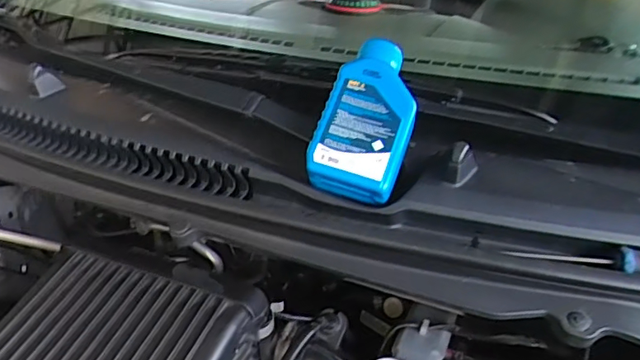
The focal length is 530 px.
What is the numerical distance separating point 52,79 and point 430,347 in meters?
0.517

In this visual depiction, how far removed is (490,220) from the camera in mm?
426

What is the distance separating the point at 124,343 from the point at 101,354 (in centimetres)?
2.1

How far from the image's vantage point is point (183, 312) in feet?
1.638

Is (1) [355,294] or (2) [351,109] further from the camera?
(1) [355,294]

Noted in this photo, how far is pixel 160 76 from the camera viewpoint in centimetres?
57.3

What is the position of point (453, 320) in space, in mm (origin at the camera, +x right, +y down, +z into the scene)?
(156, 165, 628)

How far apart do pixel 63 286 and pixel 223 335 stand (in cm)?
18.1

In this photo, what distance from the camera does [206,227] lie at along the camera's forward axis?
0.499 meters

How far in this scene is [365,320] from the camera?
768 millimetres

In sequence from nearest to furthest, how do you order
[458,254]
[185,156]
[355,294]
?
[458,254] → [185,156] → [355,294]

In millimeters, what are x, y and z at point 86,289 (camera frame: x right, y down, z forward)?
(-232, 109, 532)

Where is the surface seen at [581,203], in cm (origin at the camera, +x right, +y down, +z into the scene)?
(21.0, 1.9, 43.0)

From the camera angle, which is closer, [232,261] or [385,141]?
[385,141]

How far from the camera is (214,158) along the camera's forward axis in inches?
19.59

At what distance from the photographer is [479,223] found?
0.428 m

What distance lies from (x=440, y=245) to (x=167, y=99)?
0.359 m

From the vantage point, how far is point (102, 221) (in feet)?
2.995

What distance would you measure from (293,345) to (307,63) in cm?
28.8

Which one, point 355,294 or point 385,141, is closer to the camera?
point 385,141

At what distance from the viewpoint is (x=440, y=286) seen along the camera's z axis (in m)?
0.432

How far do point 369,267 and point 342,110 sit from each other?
0.135 meters

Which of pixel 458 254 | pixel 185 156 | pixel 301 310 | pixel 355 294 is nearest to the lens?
pixel 458 254
